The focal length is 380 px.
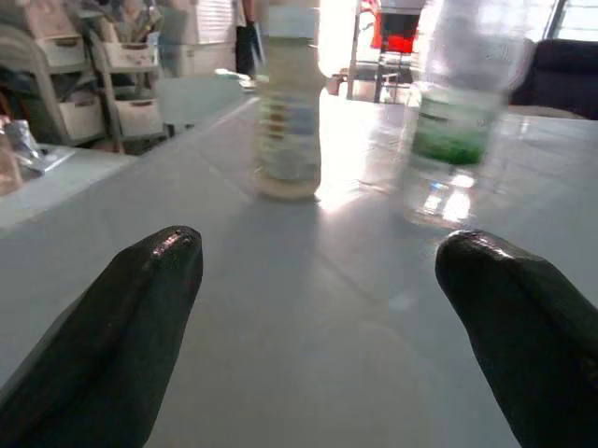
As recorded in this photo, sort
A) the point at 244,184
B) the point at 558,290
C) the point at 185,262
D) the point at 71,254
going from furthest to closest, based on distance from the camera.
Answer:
the point at 244,184, the point at 71,254, the point at 185,262, the point at 558,290

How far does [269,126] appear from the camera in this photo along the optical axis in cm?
29.3

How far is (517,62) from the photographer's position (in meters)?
0.245

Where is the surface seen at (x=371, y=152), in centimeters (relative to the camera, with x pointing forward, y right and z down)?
(46.3, 8.6, -8.7)

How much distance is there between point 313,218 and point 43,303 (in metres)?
0.183

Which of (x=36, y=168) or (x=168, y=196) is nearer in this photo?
(x=168, y=196)

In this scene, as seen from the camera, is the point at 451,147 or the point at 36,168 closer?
the point at 451,147

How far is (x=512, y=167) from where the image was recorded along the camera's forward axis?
1.473ft

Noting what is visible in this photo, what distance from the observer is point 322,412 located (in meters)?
0.154

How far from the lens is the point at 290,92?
0.925 ft

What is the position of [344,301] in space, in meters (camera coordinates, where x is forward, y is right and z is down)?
(0.214, 0.025, 0.043)

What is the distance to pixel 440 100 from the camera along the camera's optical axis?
0.825 feet

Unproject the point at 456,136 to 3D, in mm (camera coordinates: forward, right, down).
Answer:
(256, 105, -59)

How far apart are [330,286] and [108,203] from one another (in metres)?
0.197

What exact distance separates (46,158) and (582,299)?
1317 mm

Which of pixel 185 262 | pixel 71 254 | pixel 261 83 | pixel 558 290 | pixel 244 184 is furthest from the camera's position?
pixel 244 184

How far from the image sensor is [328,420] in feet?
0.493

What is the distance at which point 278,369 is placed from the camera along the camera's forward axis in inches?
6.75

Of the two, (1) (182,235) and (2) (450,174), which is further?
(2) (450,174)

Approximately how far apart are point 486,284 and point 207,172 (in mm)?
333

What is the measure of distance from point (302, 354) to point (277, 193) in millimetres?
161

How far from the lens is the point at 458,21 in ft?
0.769

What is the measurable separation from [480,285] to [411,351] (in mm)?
113
